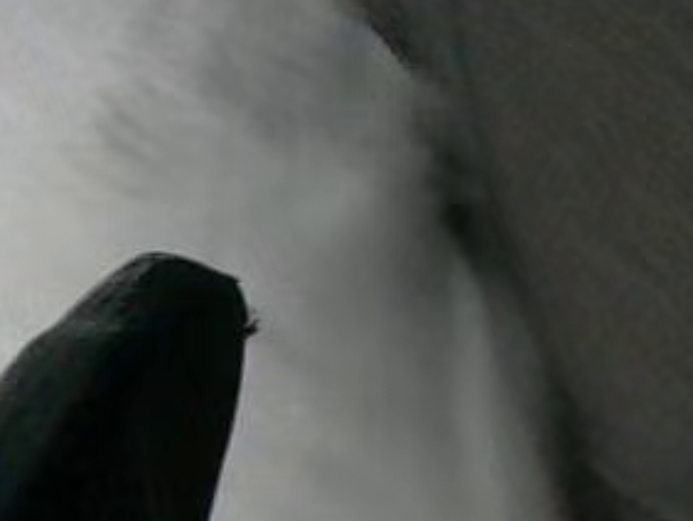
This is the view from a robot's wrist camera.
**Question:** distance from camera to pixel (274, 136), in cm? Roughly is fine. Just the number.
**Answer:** 44

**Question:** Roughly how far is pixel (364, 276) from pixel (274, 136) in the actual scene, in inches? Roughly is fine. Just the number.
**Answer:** 4

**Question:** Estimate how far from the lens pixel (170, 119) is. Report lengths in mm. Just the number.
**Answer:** 461

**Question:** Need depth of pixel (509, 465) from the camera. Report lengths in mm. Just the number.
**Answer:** 299

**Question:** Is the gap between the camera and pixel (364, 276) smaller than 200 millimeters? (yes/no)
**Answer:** no

